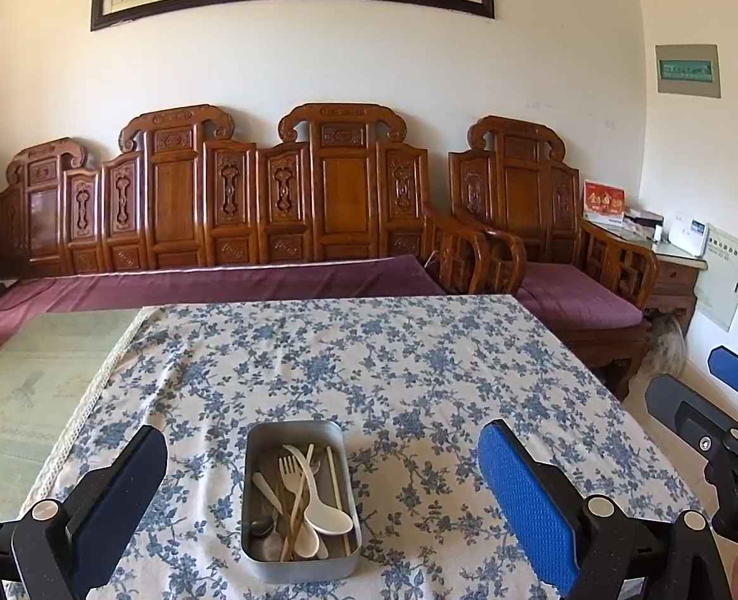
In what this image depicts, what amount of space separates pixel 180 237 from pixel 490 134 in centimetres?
140.9

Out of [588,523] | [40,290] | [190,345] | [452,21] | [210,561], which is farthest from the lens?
[452,21]

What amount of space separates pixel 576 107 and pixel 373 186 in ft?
3.83

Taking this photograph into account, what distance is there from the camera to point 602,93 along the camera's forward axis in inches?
61.96

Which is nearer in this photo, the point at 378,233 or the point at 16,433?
the point at 16,433

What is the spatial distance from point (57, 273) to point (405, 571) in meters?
1.83

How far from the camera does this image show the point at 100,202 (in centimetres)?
136.2

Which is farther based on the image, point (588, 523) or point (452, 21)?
point (452, 21)

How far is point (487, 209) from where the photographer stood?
5.368 ft

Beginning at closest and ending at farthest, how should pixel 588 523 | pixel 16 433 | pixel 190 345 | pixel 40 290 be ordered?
pixel 588 523, pixel 16 433, pixel 190 345, pixel 40 290

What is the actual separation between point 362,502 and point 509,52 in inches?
73.21

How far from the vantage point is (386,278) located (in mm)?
1399

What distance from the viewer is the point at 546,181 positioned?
1645 millimetres

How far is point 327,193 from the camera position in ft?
4.99

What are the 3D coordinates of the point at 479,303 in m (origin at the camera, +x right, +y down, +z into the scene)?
(0.287, 0.007, 0.982)

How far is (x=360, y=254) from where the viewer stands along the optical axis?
1588 mm

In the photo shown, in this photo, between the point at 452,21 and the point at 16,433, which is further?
the point at 452,21

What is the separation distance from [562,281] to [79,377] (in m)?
1.61

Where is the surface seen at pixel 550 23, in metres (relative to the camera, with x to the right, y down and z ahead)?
(0.944, -1.359, 1.410)

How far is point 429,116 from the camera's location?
1539mm

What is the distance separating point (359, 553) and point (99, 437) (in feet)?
1.42

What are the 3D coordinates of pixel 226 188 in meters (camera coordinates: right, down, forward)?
(-0.566, -0.458, 1.453)

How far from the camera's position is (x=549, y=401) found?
2.060 ft
